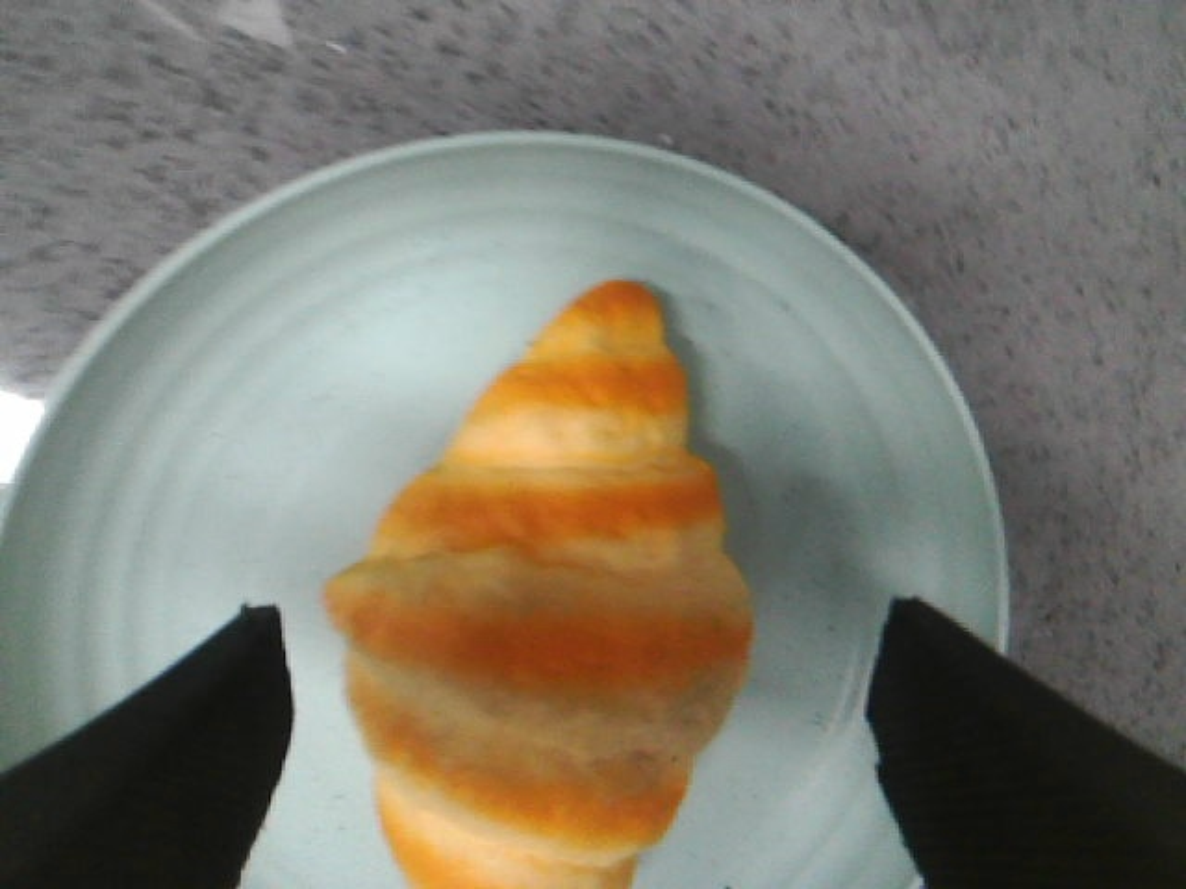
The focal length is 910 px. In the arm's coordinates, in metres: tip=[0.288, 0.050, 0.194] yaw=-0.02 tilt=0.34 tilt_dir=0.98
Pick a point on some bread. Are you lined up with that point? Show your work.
Bread: pixel (542, 612)
Going straight down, the gripper lands at: (554, 577)
Error right in the image ≈ -0.003 m
Error up in the image ≈ -0.006 m
Image right, in the arm's axes = (cos(yaw), sin(yaw)) = (cos(-0.02), sin(-0.02)) = (1.000, -0.020)
Image up, in the arm's axes = (-sin(yaw), cos(yaw)) = (0.020, 1.000)
Move = error right × image right + error up × image up = -0.003 × (1.000, -0.020) + (-0.006) × (0.020, 1.000) = (-0.003, -0.006) m
New position = tip + move = (0.288, 0.050) + (-0.003, -0.006) = (0.285, 0.044) m
Distance to move = √((-0.003)² + (-0.006)²) = 0.007 m
Lined up (within 0.02 m)? 0.007 < 0.02, so yes
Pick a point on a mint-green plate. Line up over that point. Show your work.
Mint-green plate: pixel (236, 425)
Going straight down, the gripper lands at: (554, 577)
Error right in the image ≈ -0.060 m
Error up in the image ≈ 0.028 m
Image right, in the arm's axes = (cos(yaw), sin(yaw)) = (cos(-0.02), sin(-0.02)) = (1.000, -0.020)
Image up, in the arm's axes = (-sin(yaw), cos(yaw)) = (0.020, 1.000)
Move = error right × image right + error up × image up = -0.060 × (1.000, -0.020) + 0.028 × (0.020, 1.000) = (-0.059, 0.029) m
New position = tip + move = (0.288, 0.050) + (-0.059, 0.029) = (0.229, 0.079) m
Distance to move = √((-0.059)² + 0.029²) = 0.066 m
Lined up before moving (within 0.02 m)? 0.066 ≥ 0.02, so no
